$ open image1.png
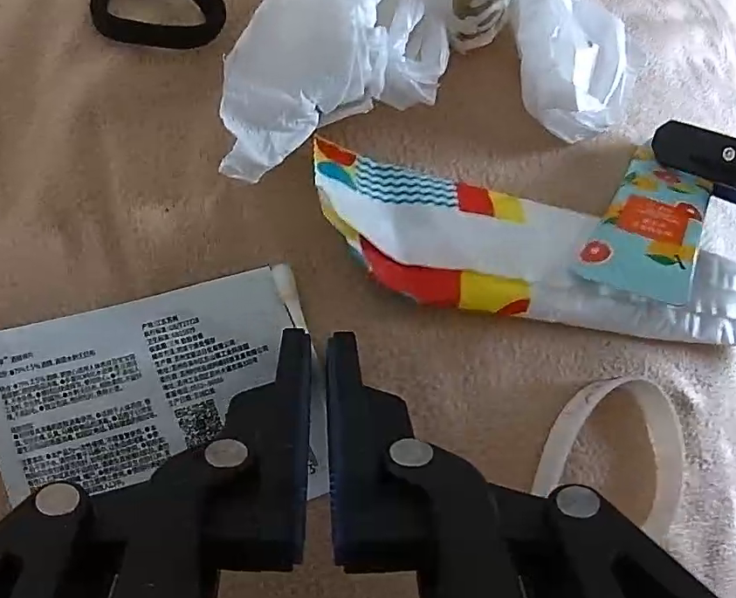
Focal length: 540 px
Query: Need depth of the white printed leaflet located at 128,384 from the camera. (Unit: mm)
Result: ~113 millimeters
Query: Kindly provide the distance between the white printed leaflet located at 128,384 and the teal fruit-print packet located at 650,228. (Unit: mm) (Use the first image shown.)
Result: ~163 millimeters
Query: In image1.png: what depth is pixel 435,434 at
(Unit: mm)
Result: ~136 millimeters
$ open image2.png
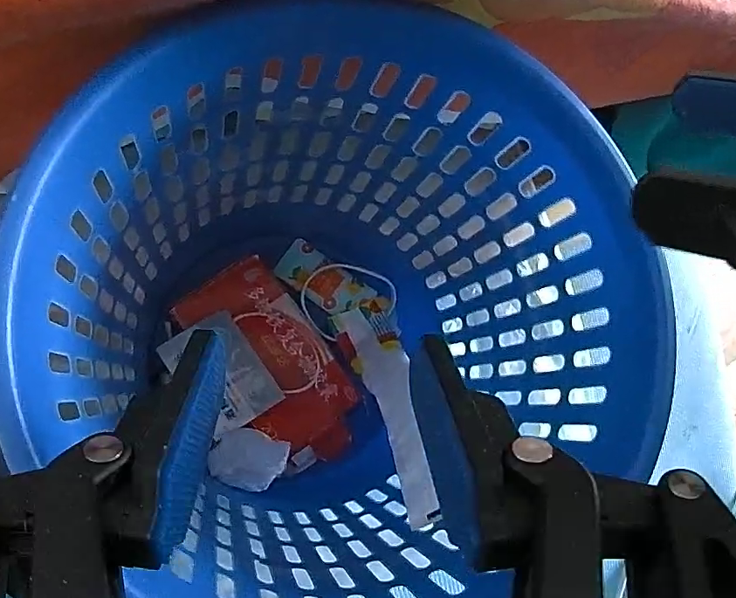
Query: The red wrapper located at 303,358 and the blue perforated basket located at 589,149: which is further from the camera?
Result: the red wrapper
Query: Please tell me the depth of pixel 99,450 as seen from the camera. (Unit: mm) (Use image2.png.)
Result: ~76 millimeters
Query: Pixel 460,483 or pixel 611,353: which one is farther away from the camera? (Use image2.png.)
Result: pixel 611,353
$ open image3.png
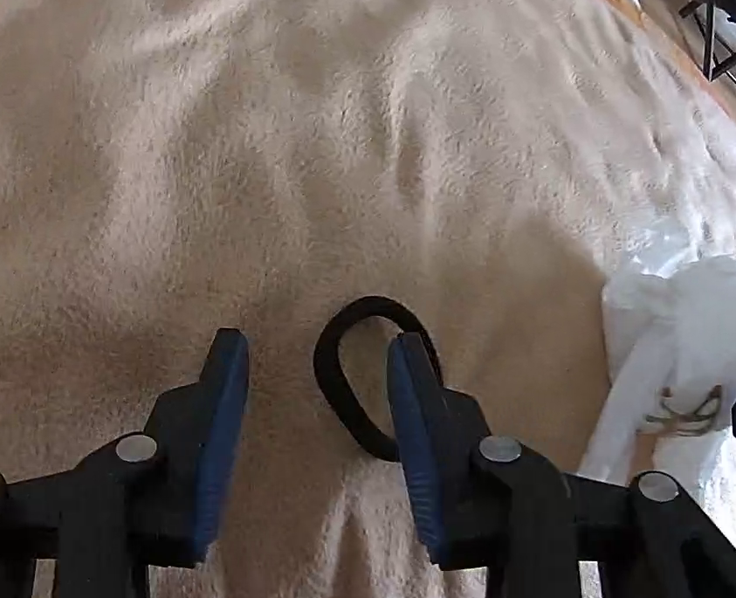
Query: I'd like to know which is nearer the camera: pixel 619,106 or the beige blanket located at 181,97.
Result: the beige blanket located at 181,97
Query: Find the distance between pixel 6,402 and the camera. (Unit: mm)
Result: ~94 millimeters
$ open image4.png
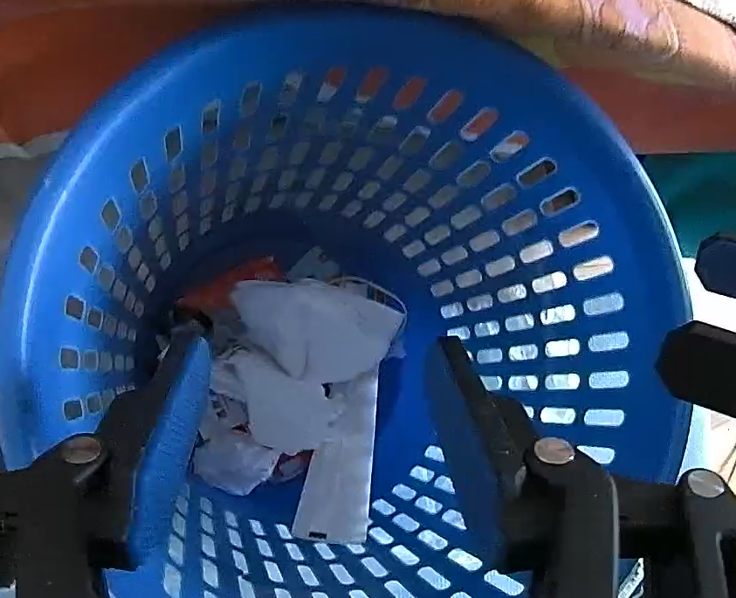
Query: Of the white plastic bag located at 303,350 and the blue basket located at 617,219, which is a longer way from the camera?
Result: the white plastic bag
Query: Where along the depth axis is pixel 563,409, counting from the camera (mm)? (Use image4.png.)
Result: ~255 millimeters
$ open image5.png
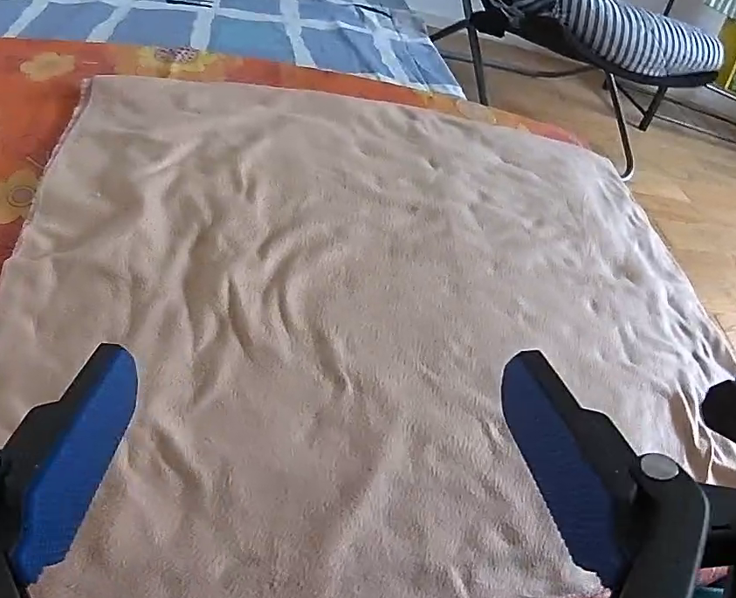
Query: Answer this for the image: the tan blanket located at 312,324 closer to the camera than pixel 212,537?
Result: no
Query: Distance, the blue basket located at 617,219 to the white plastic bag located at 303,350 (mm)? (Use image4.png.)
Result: ~198 millimeters
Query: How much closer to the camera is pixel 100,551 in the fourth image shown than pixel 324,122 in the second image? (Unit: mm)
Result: 199 millimeters
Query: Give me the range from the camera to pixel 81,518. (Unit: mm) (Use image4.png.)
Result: ~64 millimeters
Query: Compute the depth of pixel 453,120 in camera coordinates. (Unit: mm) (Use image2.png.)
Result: ~244 millimeters
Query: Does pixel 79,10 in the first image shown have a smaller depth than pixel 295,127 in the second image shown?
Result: yes
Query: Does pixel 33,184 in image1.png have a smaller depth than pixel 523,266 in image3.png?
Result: yes
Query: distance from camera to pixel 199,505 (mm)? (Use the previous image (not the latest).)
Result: ~277 millimeters
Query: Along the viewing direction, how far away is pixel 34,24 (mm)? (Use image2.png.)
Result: ~107 millimeters
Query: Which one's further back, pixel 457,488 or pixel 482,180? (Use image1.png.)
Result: pixel 482,180
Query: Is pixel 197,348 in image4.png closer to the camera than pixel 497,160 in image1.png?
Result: yes
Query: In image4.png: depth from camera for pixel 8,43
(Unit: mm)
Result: ~120 millimeters
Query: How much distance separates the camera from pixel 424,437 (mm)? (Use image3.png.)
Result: ~87 millimeters
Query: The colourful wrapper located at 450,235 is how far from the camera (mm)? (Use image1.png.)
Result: ~142 millimeters
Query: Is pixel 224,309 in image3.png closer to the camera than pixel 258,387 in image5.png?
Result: yes
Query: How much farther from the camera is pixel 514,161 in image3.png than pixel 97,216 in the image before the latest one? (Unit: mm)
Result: 37 millimeters
